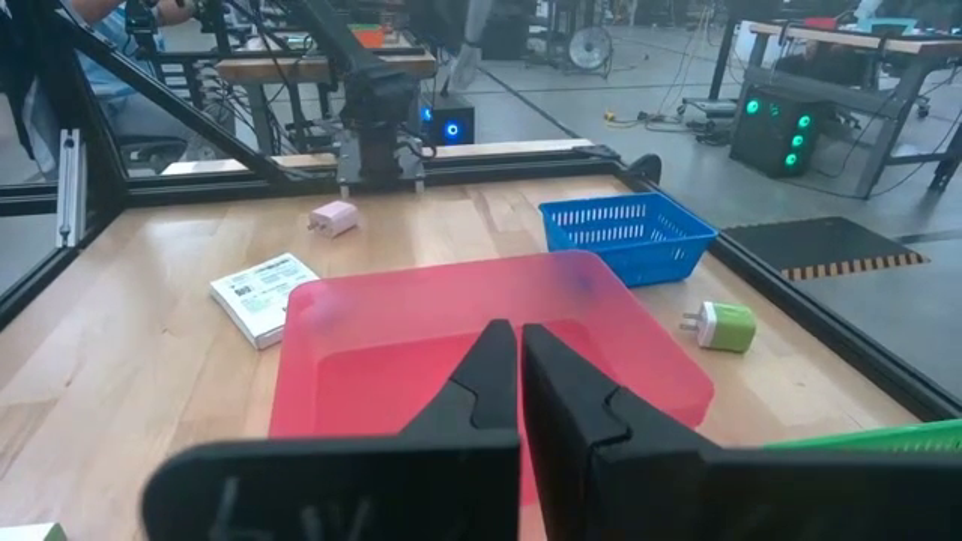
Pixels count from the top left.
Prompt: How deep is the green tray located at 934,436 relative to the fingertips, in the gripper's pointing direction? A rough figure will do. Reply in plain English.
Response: Ignoring sideways offset, the green tray located at 934,436 is ahead of the fingertips along the gripper's pointing direction by 13cm.

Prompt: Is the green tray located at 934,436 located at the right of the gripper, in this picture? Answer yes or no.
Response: yes

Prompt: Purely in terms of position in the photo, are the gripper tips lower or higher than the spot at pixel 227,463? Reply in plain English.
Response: In the photo, the gripper tips appear higher than the spot at pixel 227,463.

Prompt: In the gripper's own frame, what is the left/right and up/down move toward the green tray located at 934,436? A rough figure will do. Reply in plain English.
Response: In the tool frame, pointing the fingers straight at the green tray located at 934,436 calls for a shift of 25cm to the right and 14cm down.

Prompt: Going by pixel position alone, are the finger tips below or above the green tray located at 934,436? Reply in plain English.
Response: In the 2D image, the finger tips are above the green tray located at 934,436.

